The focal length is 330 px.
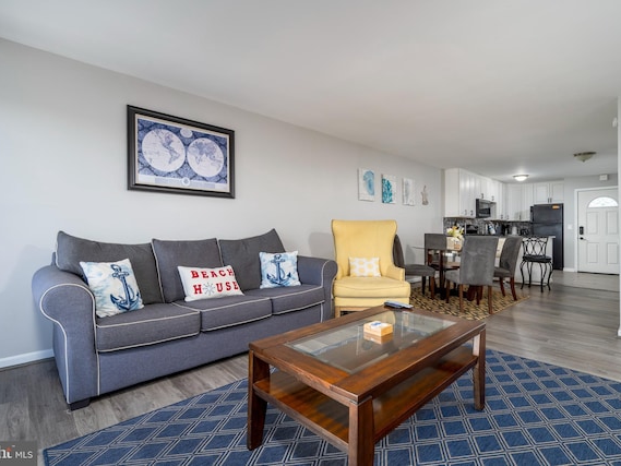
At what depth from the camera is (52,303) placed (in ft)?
5.76

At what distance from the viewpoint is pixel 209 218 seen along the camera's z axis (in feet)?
10.9

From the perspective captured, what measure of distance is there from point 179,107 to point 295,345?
2615 mm

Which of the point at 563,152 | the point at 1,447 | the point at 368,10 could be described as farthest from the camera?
the point at 563,152

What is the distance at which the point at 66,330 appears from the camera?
71.1 inches

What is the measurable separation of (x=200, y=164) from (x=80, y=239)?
1266mm

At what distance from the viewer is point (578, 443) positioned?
1.55m

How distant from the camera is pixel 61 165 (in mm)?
2522

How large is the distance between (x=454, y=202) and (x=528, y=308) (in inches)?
118

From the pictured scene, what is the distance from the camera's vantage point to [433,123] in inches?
158

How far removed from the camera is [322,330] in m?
1.78

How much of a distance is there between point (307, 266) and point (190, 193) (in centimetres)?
134

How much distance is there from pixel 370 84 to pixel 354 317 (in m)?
2.07

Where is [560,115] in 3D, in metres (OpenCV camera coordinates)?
(2.80, -1.32, 3.68)

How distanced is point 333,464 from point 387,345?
564 mm

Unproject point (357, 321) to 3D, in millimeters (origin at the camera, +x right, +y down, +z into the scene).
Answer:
(284, 538, 1999)

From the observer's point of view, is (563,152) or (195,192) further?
(563,152)

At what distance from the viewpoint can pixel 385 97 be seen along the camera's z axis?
3236 mm

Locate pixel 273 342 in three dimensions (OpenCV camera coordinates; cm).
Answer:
(-18, 52, 156)

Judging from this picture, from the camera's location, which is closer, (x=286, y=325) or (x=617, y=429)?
(x=617, y=429)

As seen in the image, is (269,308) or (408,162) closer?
(269,308)

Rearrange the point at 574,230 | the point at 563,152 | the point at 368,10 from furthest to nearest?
the point at 574,230 → the point at 563,152 → the point at 368,10

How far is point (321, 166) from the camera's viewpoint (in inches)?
175
